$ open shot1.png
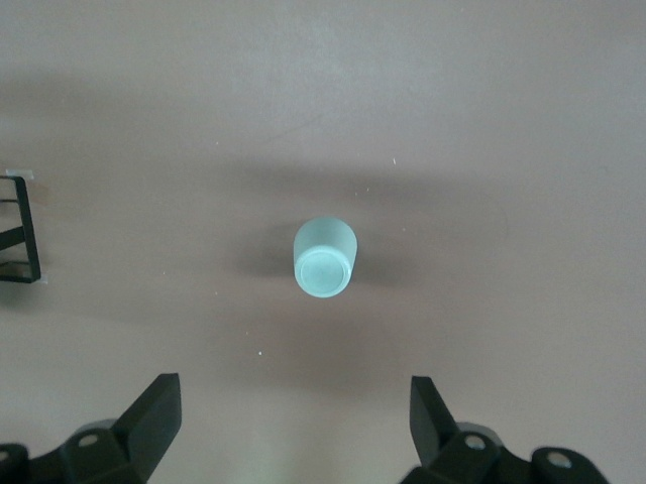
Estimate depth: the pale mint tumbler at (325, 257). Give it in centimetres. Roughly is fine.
38 centimetres
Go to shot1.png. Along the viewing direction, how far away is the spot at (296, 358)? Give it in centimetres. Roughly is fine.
52 centimetres
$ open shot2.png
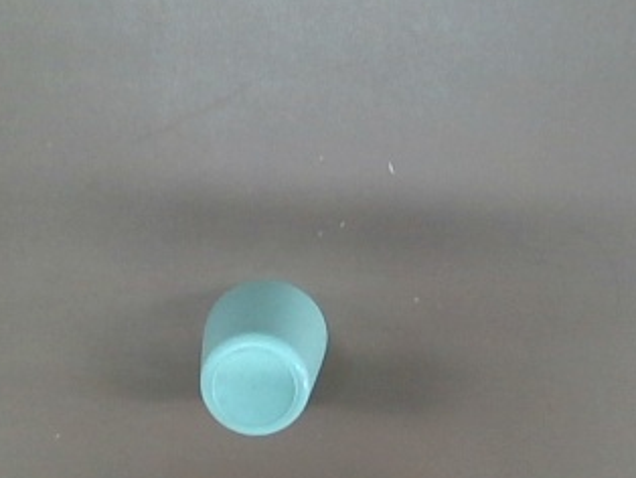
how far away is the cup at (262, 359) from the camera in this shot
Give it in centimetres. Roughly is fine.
39 centimetres
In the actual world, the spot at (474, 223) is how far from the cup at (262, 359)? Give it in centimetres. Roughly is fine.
16 centimetres
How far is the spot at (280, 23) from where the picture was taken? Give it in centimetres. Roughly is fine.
44 centimetres
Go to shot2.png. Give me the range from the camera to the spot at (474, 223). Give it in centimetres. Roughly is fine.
46 centimetres
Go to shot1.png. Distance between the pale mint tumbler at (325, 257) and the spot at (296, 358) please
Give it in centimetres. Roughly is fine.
20 centimetres
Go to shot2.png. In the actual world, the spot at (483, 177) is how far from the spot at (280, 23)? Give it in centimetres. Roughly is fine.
14 centimetres
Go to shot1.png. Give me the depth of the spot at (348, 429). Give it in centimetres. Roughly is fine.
55 centimetres
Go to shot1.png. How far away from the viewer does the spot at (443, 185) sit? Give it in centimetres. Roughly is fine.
44 centimetres
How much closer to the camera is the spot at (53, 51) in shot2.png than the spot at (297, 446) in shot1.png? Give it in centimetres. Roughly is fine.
12 centimetres
